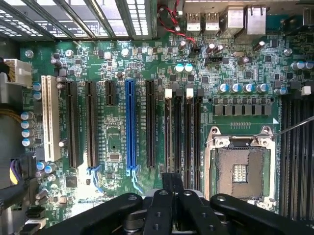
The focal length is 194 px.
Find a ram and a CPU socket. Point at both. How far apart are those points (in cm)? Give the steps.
Ram: at (170, 136), depth ≈ 20.4 cm
CPU socket: at (241, 171), depth ≈ 20.7 cm
Difference across the image ≈ 8.5 cm
Depth difference = 20.7 − 20.4 = 0.3 cm
Straight-line distance = √(difference across the image² + depth difference²) = √(8.5² + 0.3²) = 8.5 cm
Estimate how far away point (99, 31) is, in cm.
18.8
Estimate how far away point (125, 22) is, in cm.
15.9
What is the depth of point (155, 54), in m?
0.201
